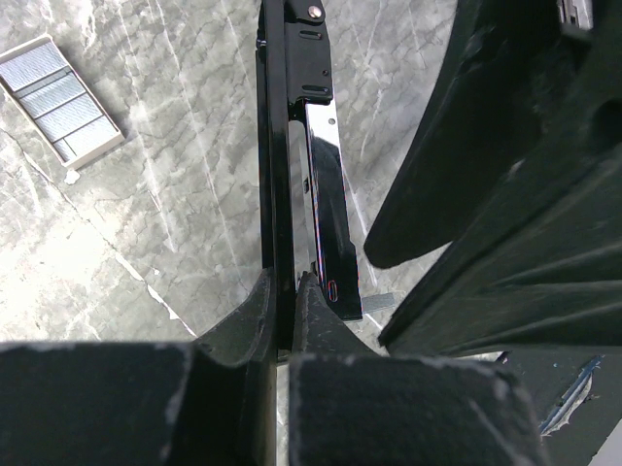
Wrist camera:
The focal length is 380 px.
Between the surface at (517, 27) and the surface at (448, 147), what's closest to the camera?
The surface at (517, 27).
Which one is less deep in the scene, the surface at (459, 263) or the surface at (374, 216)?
The surface at (459, 263).
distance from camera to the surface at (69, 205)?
Approx. 0.184 meters.
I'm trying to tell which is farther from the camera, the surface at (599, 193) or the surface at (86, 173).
The surface at (86, 173).
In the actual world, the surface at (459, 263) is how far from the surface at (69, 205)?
Approx. 0.182 meters.
